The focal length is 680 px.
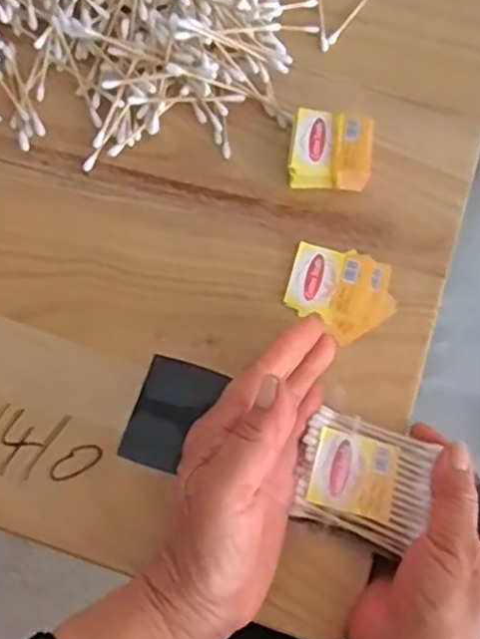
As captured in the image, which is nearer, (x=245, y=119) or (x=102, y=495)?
(x=102, y=495)

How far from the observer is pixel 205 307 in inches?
15.53

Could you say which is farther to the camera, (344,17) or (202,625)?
(344,17)

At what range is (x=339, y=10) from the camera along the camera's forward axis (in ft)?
1.468

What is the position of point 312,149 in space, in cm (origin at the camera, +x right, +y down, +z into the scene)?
(4.2, -9.9, 39.3)

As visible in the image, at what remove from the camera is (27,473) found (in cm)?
37.1

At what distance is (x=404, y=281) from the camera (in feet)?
1.294

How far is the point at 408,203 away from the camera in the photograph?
0.411 meters

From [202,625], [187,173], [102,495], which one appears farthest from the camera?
[187,173]

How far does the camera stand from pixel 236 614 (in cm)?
30.5

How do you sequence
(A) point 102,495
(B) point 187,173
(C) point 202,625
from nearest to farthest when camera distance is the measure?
(C) point 202,625 → (A) point 102,495 → (B) point 187,173

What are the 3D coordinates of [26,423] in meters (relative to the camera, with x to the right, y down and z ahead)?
(-0.116, 0.056, 0.381)

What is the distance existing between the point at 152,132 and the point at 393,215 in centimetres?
15.8

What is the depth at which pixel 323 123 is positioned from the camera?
0.399 m

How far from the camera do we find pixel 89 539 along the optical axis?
1.187 feet

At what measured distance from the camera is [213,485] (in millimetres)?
287

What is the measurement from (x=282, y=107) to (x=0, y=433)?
25.5cm

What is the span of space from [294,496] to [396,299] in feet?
0.413

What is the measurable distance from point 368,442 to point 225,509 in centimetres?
10.7

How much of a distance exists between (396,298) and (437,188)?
0.077m

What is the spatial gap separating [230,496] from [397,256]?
0.186m

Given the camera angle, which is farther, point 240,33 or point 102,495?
point 240,33

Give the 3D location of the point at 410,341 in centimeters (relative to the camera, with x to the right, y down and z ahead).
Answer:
(9.7, 1.2, 38.5)
